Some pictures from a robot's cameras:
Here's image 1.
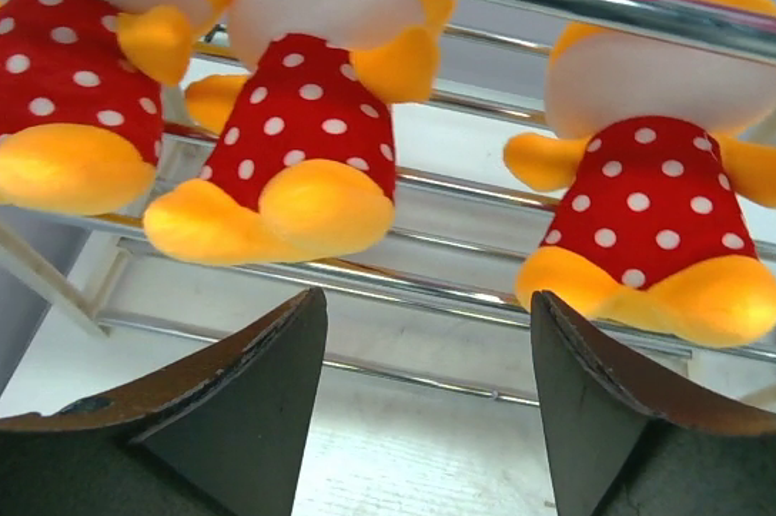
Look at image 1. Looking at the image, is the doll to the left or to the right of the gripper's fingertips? left
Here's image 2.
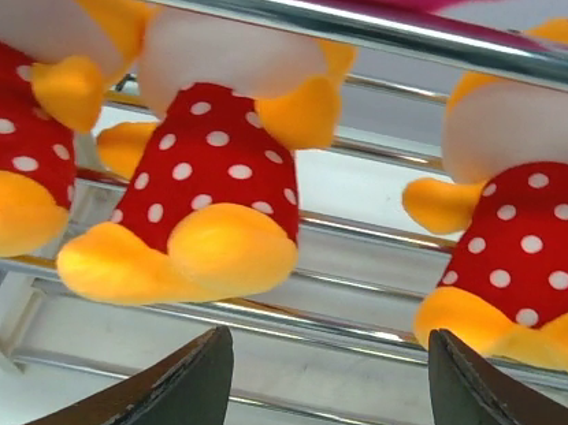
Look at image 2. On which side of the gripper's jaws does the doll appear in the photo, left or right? left
